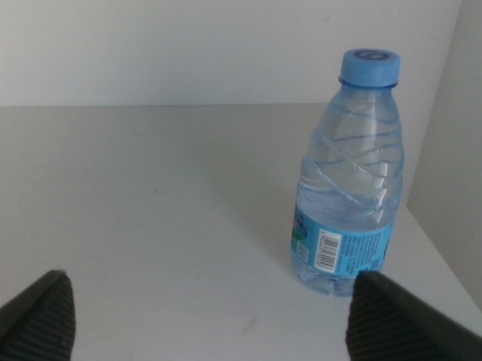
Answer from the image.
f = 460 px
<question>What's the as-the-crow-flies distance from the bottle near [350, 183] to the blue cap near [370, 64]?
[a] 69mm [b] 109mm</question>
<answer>[a]</answer>
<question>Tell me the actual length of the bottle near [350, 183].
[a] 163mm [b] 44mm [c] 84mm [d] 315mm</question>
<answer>[a]</answer>
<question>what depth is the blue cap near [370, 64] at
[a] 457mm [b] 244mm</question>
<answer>[b]</answer>
